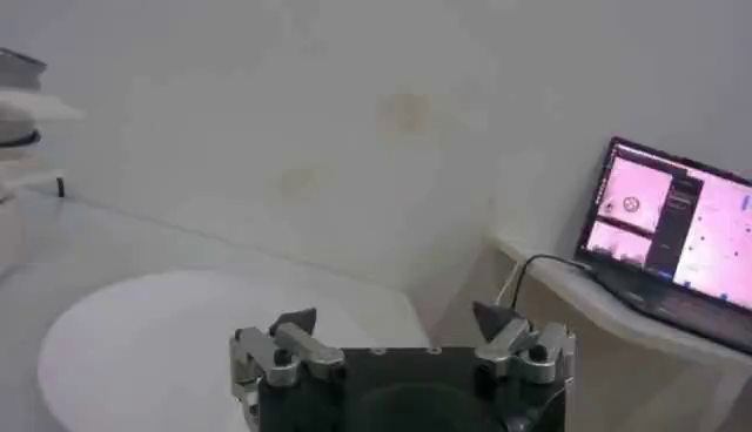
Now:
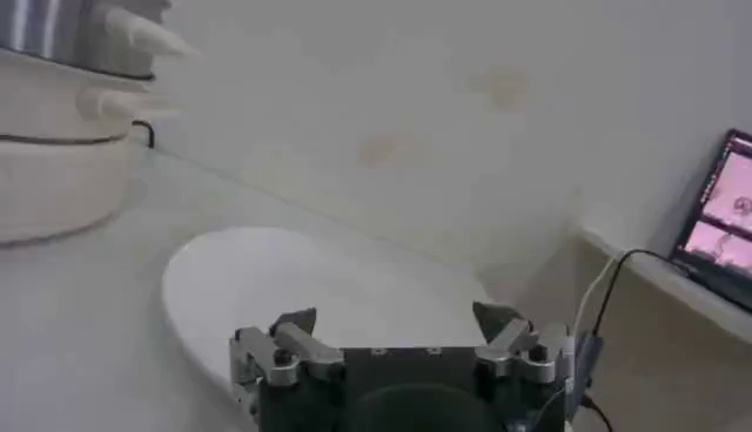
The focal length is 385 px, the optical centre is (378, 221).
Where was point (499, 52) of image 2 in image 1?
[400, 80]
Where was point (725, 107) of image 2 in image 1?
[606, 117]
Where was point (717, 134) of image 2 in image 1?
[605, 142]
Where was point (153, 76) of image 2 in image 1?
[36, 137]
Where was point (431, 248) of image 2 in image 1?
[358, 269]
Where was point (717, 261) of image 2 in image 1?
[614, 255]
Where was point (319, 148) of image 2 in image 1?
[236, 183]
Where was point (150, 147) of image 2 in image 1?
[60, 196]
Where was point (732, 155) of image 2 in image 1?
[617, 160]
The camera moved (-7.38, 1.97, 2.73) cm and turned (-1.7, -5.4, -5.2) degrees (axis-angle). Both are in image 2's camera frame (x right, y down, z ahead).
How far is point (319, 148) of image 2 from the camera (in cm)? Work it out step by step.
In image 1: (236, 183)
Lens distortion: small
Without the rotation = (236, 183) rotated by (1.7, 5.4, 5.2) degrees = (280, 162)
Parallax in x = 280 - 319 = -39 px
Pixels from centre = 280 - 378 = -98 px
Depth = (focal length * move right - pixels from centre * move ahead) / parallax = (385 * (-7.38) - (-98) * 2.73) / (-39) = (-2841.3 - (-267.54)) / (-39) = -2573.76 / (-39) = 66.0 cm
